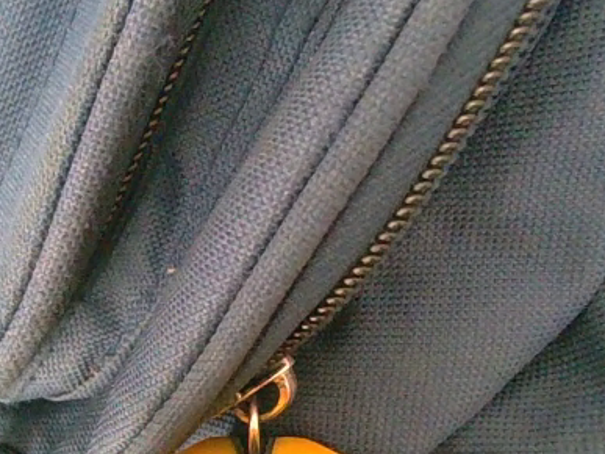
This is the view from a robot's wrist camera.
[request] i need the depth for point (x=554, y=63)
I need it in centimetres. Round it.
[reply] approximately 9 cm
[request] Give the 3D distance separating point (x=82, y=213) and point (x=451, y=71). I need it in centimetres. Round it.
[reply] approximately 5 cm
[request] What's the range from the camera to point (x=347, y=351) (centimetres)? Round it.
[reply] approximately 10 cm
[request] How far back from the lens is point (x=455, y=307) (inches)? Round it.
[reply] approximately 4 in
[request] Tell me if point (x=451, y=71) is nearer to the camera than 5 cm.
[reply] no
